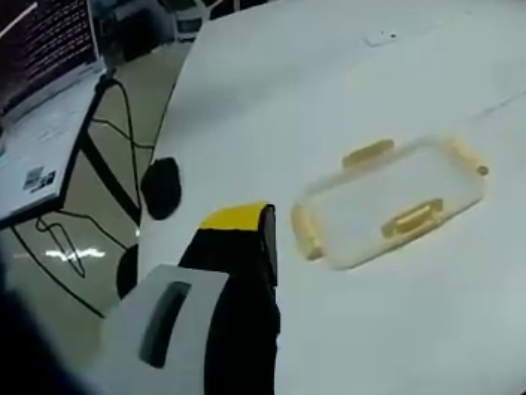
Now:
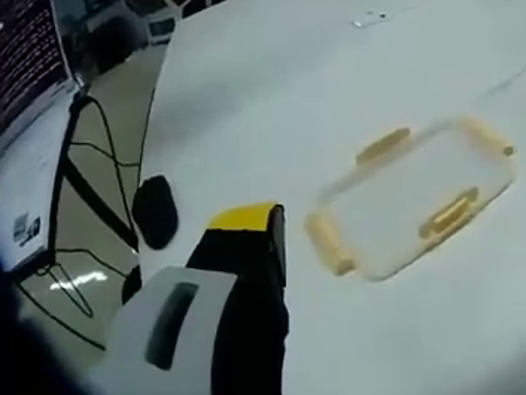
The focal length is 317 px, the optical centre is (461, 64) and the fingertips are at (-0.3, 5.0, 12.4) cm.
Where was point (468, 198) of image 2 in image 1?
[431, 208]
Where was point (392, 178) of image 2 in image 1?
[372, 183]
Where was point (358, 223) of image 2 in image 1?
[335, 218]
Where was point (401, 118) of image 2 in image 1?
[391, 130]
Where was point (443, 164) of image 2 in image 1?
[420, 176]
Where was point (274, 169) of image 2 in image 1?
[274, 165]
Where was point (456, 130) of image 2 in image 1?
[437, 148]
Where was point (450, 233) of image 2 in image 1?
[415, 236]
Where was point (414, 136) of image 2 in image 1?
[398, 149]
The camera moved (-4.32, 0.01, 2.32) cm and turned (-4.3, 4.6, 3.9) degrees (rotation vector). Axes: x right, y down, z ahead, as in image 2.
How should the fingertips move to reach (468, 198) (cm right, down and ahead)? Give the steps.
Same point in image 1: (431, 208)
Lens distortion: large, but it mostly cancels out here
Without the rotation = (431, 208) rotated by (4.3, -4.6, -3.9) degrees = (415, 184)
Shift in x = 415 - 468 = -53 px
Pixels from centre = 415 - 461 = -46 px
Depth = (focal length × move right - pixels from centre × move ahead) / shift = (317 × (-4.32) - (-46) × 2.32) / (-53) = (-1369.44 - (-106.72)) / (-53) = -1262.72 / (-53) = 23.8 cm
Right of the camera ≈ 0.6 cm
Down from the camera ≈ 10.8 cm
Offset = (right, down, depth) - fingertips = (0.6, 10.8, 23.8) - (-0.3, 5.0, 12.4) = (0.9, 5.8, 11.4) cm
Between the fingers? no
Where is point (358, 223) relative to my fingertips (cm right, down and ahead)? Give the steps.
Same point in image 1: (335, 218)
Lens distortion: too large to triangulate
Estimated depth ≈ 24.1 cm
Right of the camera ≈ -9.0 cm
Down from the camera ≈ 13.8 cm
Offset = (right, down, depth) - fingertips = (-9.0, 13.8, 24.1) - (-0.3, 5.0, 12.4) = (-8.7, 8.8, 11.7) cm
Between the fingers? no
